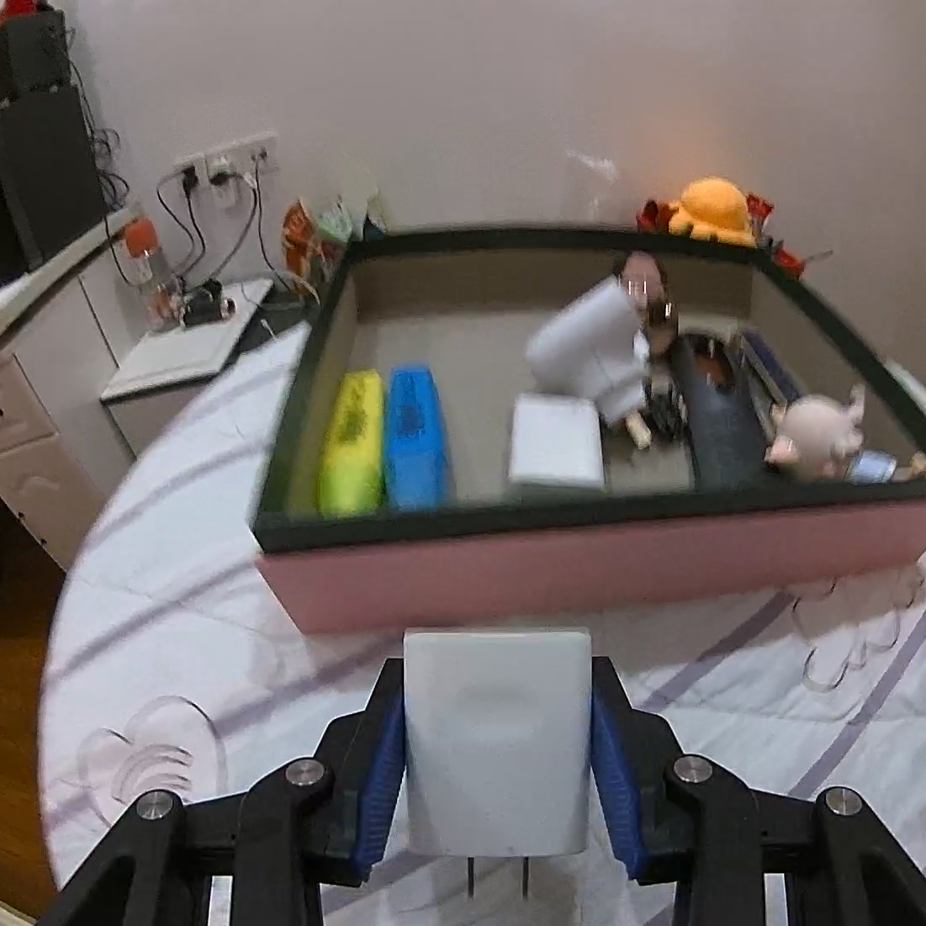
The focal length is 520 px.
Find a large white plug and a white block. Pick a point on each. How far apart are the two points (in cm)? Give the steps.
Large white plug: pixel (589, 357), depth ≈ 20.8 cm
White block: pixel (558, 441), depth ≈ 20.2 cm
Offset across the image ≈ 4.1 cm
Depth offset = 20.8 − 20.2 = 0.6 cm
Distance = √(offset across the image² + depth offset²) = √(4.1² + 0.6²) = 4.1 cm
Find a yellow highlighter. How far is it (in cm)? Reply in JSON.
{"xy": [351, 441], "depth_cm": 21.2}
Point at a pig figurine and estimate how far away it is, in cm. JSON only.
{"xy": [817, 432], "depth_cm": 19.0}
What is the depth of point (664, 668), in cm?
16.8
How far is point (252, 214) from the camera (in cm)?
88.1
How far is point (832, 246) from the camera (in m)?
0.982
